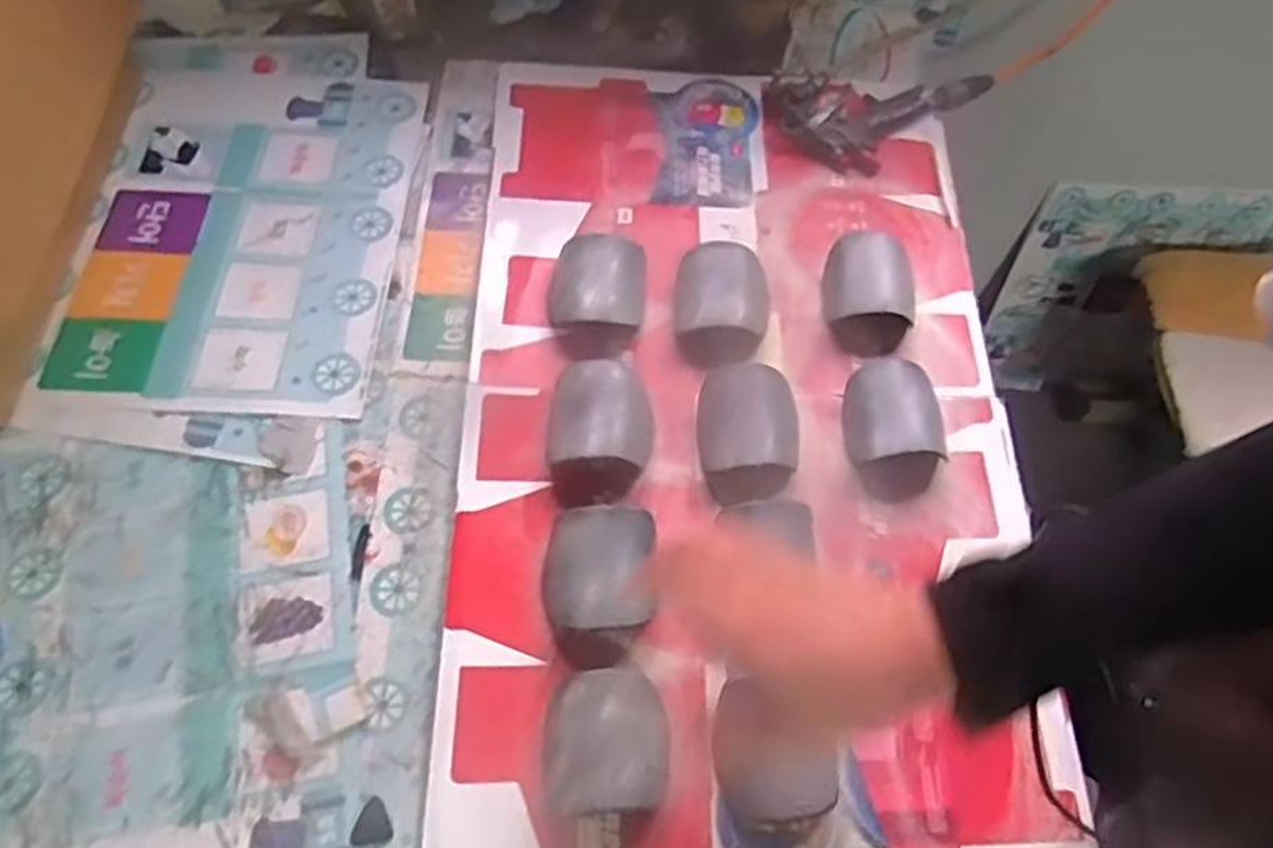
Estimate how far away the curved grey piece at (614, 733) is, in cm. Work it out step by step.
Endpoints: (606, 668), (606, 815)
Physical size: about 10.0 cm
Apparent size = 815 - 668 = 147 px
Focal length: about 860 px
Depth = focal length * physical size / apparent size = 860 * 10.0 / 147 = 58.5 cm
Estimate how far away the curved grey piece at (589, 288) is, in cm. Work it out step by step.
Endpoints: (549, 282), (645, 281)
Physical size: about 8.7 cm
Apparent size = sqrt((645 - 549)^2 + (282 - 281)^2) = 96 px
Depth = focal length * physical size / apparent size = 860 * 8.7 / 96 = 77.9 cm
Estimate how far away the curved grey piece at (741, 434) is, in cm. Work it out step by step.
Endpoints: (745, 361), (745, 503)
Physical size: about 11.9 cm
Apparent size = 503 - 361 = 142 px
Depth = focal length * physical size / apparent size = 860 * 11.9 / 142 = 72.1 cm
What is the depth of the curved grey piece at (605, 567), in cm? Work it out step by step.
Endpoints: (601, 505), (601, 631)
Physical size: about 9.2 cm
Apparent size = 631 - 505 = 126 px
Depth = focal length * physical size / apparent size = 860 * 9.2 / 126 = 62.8 cm
